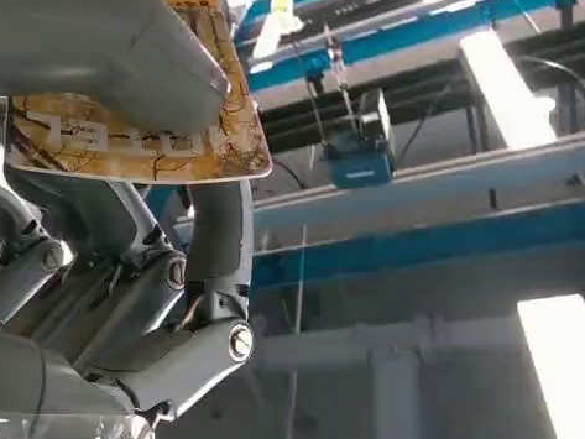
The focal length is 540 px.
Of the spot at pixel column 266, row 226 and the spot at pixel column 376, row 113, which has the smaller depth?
spot at pixel column 376, row 113
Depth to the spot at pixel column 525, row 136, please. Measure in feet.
8.8
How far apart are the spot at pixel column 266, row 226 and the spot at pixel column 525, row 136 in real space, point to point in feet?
4.2
